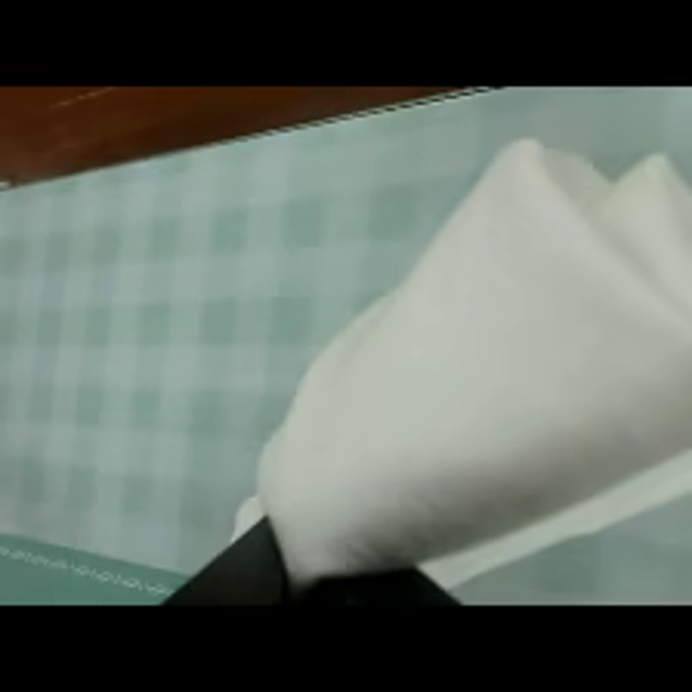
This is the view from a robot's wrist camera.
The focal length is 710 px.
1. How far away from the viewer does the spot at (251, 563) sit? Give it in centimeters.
approximately 14.8 cm
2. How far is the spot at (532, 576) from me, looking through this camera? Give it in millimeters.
approximately 446 mm
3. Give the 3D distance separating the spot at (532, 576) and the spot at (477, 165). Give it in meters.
approximately 0.273 m
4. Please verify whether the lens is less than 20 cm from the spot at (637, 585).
no
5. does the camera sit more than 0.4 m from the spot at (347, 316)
yes
